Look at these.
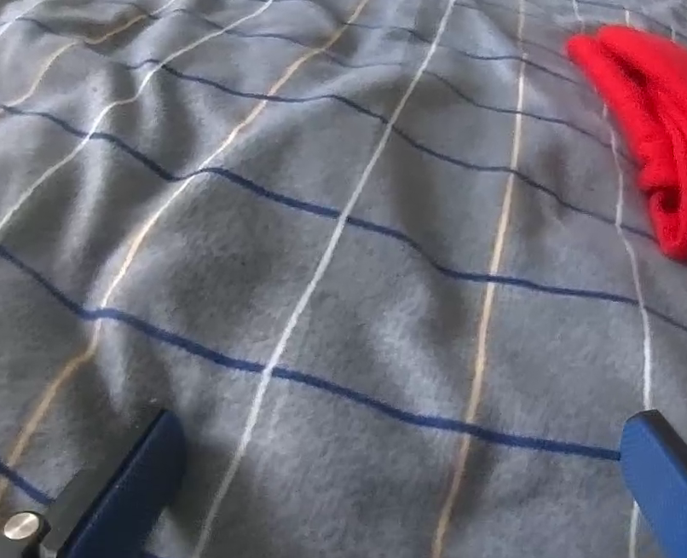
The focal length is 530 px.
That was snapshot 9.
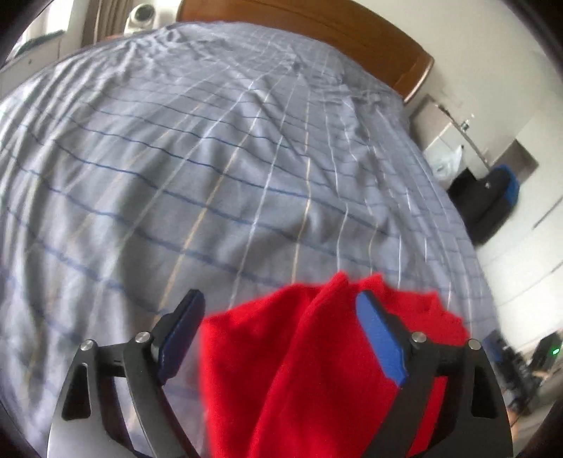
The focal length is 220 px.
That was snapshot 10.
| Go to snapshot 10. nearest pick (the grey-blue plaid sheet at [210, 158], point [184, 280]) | point [184, 280] |
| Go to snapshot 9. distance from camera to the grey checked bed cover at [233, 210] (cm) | 14.4 |
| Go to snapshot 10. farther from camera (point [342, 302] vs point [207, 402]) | point [342, 302] |
